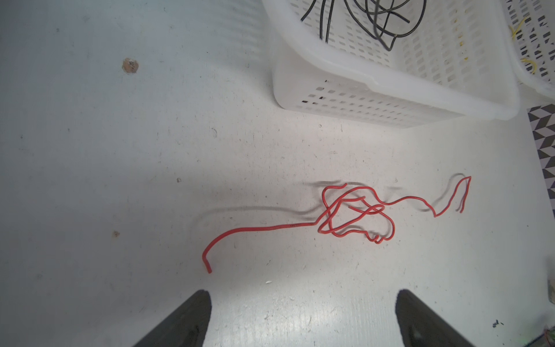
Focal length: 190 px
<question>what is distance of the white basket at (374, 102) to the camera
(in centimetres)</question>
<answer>18 cm.</answer>
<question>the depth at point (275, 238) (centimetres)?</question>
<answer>18 cm.</answer>
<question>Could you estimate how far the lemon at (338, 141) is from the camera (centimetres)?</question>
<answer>I don't see any lemon in this image.</answer>
